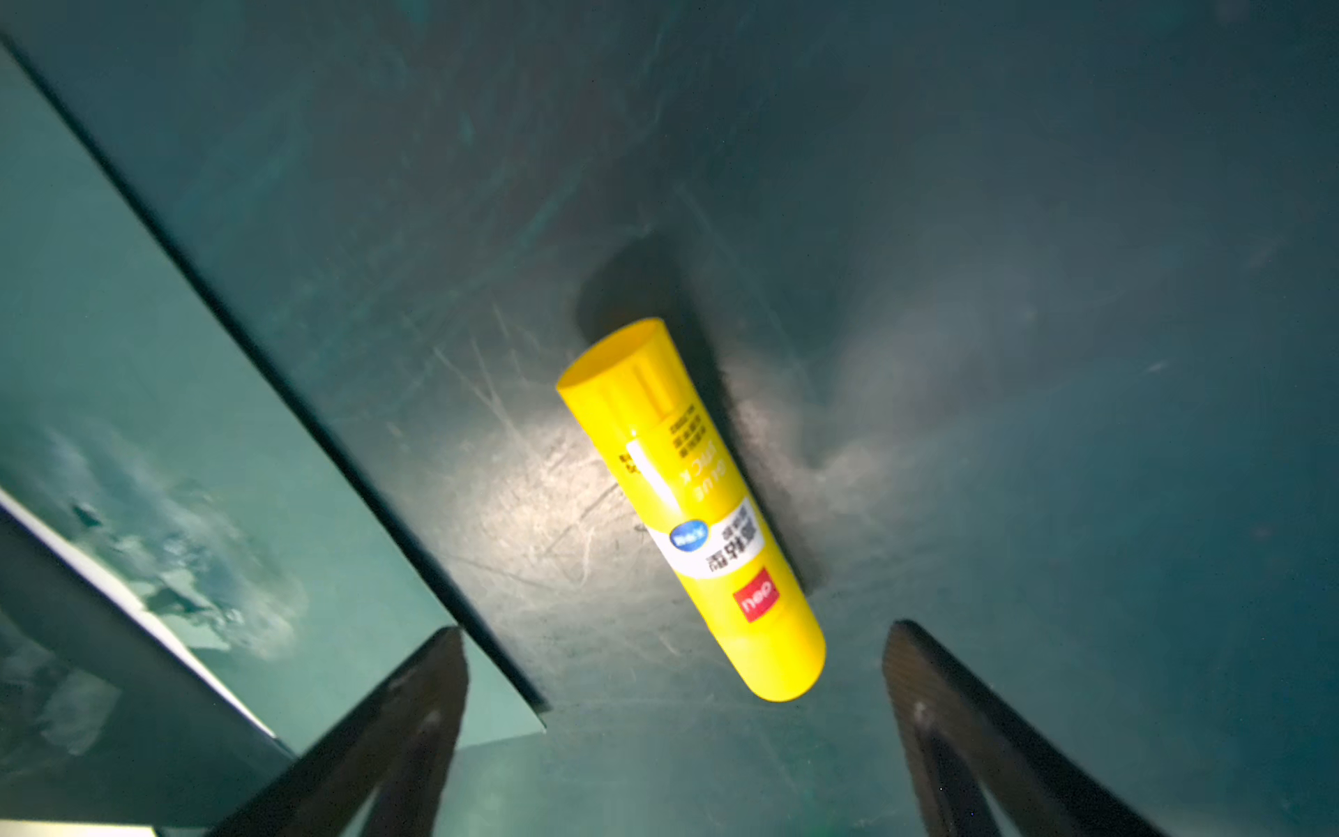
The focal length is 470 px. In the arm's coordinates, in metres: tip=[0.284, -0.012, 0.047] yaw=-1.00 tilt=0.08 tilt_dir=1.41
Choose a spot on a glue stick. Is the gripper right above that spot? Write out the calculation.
Glue stick: at (625, 388)
Where the gripper would land: (695, 598)
Offset right in the picture: about -0.014 m
Offset up in the picture: about 0.048 m
Picture right, in the arm's axes = (cos(yaw), sin(yaw)) = (cos(-1.00), sin(-1.00)) = (0.540, -0.841)
Picture up, in the arm's axes = (-sin(yaw), cos(yaw)) = (0.841, 0.540)
Move = offset right * picture right + offset up * picture up = -0.014 * (0.540, -0.841) + 0.048 * (0.841, 0.540) = (0.033, 0.038) m
Goal = tip + move = (0.284, -0.012) + (0.033, 0.038) = (0.317, 0.026) m
Length of the move = sqrt(0.033^2 + 0.038^2) = 0.050 m
Lined up (within 0.02 m)? 0.050 >= 0.02, so no
